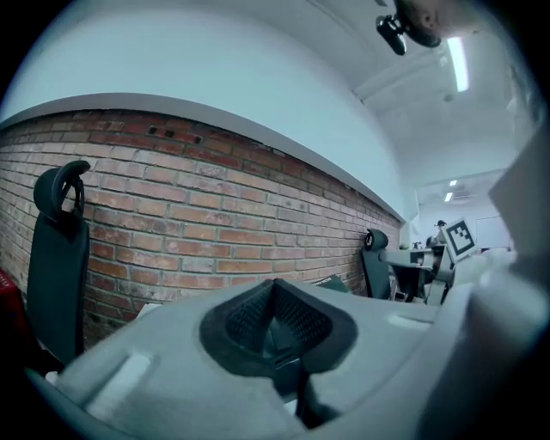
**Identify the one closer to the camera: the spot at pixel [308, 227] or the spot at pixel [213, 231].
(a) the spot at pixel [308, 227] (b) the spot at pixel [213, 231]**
(b)

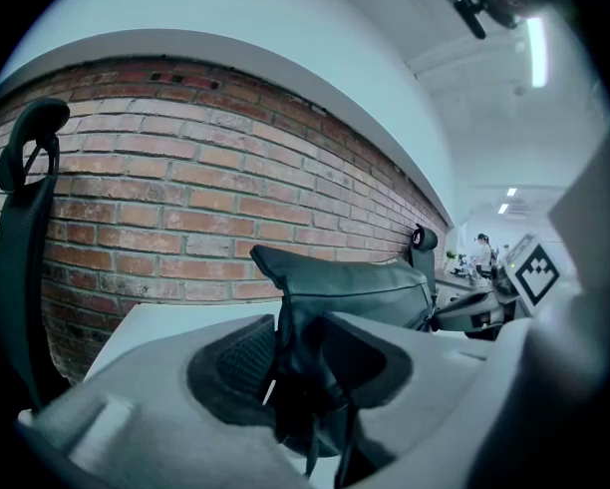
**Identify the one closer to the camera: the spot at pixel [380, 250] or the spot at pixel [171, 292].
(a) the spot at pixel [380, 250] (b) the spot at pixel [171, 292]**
(b)

